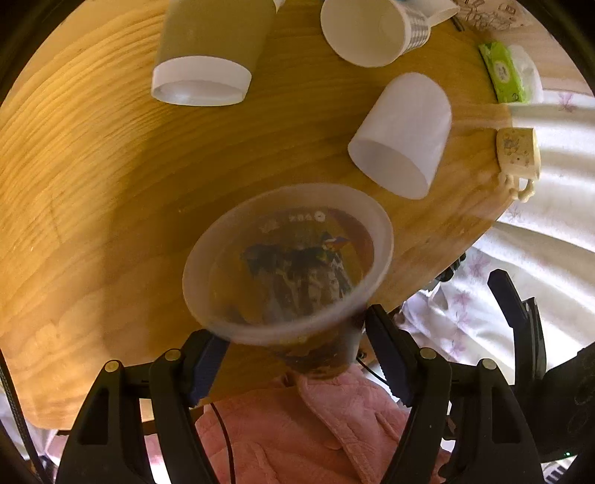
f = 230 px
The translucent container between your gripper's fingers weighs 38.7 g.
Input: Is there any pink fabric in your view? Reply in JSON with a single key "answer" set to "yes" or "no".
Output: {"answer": "yes"}
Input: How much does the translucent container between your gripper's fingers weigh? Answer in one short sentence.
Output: The translucent container weighs 38.7 g.
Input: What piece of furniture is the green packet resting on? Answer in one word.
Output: Table
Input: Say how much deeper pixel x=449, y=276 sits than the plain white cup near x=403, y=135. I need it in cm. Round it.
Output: around 56 centimeters
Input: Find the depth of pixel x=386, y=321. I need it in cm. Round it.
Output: around 9 centimeters
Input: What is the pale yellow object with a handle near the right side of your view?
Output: It is a mug.
